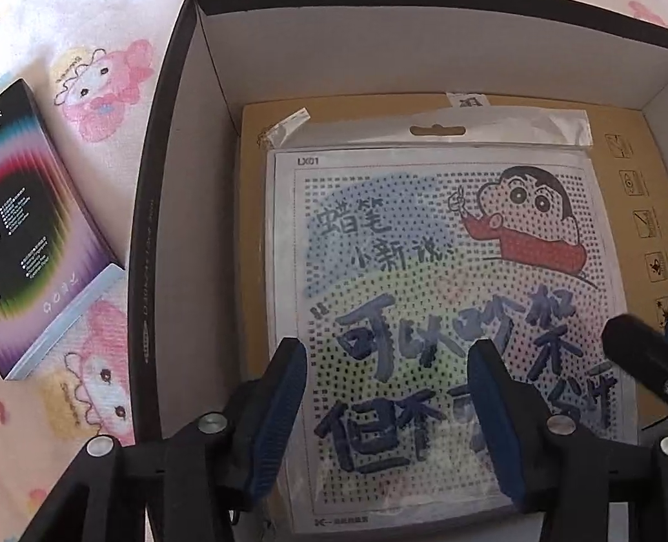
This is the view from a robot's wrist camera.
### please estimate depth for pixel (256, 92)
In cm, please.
19 centimetres

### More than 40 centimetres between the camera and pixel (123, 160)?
no

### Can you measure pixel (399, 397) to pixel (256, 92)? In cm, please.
16 centimetres

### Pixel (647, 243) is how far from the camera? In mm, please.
182 millimetres

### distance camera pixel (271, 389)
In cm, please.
10 centimetres

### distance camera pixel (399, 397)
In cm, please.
15 centimetres

